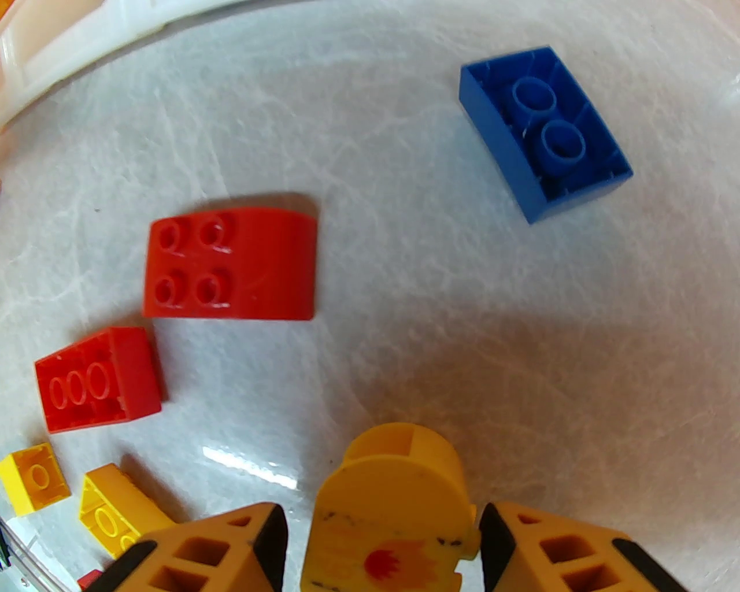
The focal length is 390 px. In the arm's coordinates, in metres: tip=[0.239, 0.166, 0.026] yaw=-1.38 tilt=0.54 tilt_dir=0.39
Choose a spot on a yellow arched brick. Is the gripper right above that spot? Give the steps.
Yellow arched brick: at (388, 492)
Going straight down, the gripper lands at: (383, 510)
Gap right in the picture ≈ 0.002 m
Gap up in the picture ≈ 0.010 m
Picture right, in the arm's axes = (cos(yaw), sin(yaw)) = (cos(-1.38), sin(-1.38)) = (0.190, -0.982)
Picture up, in the arm's axes = (-sin(yaw), cos(yaw)) = (0.982, 0.190)
Move = gap right × picture right + gap up × picture up = 0.002 × (0.190, -0.982) + 0.010 × (0.982, 0.190) = (0.010, 0.000) m
Target = tip + move = (0.239, 0.166) + (0.010, 0.000) = (0.249, 0.166) m
Length of the move = √(0.010² + 0.000²) = 0.010 m
Lined up (within 0.02 m)? 0.010 < 0.02, so yes
